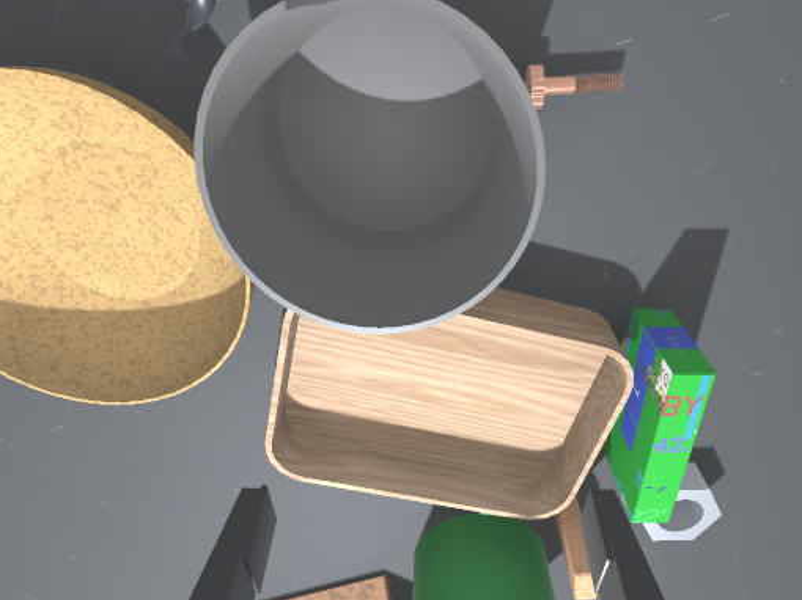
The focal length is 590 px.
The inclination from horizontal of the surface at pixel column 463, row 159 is 0°.
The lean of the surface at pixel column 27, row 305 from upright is 49°.
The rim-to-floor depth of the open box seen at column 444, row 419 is 30 mm.
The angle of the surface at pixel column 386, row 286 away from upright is 4°.
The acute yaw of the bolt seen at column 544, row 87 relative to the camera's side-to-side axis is 5°.
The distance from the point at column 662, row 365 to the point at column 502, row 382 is 79 mm.
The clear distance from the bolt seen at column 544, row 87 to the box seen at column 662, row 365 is 96 mm.
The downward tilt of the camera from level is 62°.
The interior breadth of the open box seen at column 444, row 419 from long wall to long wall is 99 mm.
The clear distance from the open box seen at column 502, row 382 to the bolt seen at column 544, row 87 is 75 mm.
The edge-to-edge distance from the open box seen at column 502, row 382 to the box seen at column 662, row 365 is 5 mm.
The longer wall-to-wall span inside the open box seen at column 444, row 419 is 142 mm.
